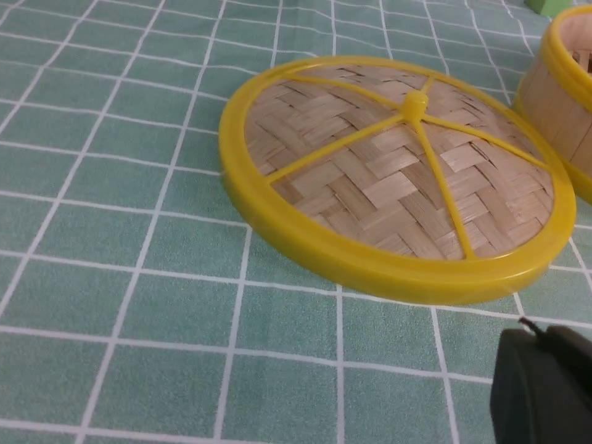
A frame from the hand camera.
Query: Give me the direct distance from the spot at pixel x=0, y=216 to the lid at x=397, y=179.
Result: 19.5 centimetres
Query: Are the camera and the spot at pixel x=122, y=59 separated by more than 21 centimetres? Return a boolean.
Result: true
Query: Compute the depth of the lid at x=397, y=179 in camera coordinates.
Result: 29.4 centimetres
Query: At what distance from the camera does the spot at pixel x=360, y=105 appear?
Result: 33.2 centimetres
